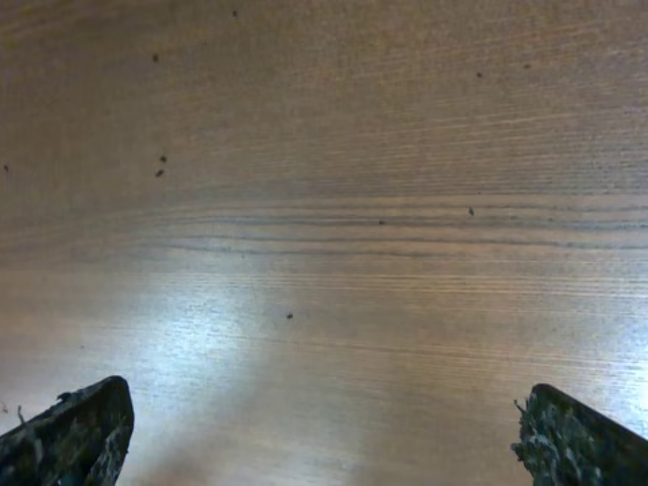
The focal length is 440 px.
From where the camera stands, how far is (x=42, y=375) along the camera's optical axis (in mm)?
453

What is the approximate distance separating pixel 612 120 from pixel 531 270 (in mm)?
84

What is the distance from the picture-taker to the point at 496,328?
0.258 metres

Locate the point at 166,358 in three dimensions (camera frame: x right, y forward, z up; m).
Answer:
(-0.133, 0.373, -0.098)

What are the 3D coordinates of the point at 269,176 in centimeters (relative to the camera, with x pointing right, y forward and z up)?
(-3.4, 27.8, 4.2)

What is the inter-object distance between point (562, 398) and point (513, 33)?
0.183 metres

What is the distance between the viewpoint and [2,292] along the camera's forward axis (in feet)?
1.403

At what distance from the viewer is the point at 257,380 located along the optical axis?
344 millimetres

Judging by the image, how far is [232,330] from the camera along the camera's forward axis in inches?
13.19

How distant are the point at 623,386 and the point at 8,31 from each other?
1.522ft

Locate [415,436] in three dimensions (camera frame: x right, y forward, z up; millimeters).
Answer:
(64, 307, -137)

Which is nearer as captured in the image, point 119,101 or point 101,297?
point 119,101

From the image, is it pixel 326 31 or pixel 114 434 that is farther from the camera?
pixel 326 31

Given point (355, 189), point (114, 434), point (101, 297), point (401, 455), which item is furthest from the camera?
point (101, 297)

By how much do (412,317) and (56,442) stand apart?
229mm

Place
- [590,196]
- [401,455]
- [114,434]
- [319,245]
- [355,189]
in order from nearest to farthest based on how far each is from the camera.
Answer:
[114,434] < [590,196] < [355,189] < [319,245] < [401,455]

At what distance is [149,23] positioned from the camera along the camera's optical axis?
0.892 ft

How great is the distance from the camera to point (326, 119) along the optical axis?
0.252m

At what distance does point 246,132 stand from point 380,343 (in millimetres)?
161

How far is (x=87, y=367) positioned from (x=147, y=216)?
0.193 m

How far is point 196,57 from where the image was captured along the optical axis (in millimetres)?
268

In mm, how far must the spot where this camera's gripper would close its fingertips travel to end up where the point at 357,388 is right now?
228

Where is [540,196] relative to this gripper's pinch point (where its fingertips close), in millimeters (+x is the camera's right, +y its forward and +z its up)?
(111, 129, 59)

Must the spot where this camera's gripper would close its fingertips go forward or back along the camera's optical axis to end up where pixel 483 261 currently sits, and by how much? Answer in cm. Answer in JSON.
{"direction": "forward", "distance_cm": 15.2}

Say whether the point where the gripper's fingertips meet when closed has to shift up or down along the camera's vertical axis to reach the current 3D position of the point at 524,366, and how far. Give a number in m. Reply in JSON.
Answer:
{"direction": "down", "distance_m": 0.039}

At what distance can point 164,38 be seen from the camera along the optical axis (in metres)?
0.272

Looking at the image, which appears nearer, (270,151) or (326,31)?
(326,31)
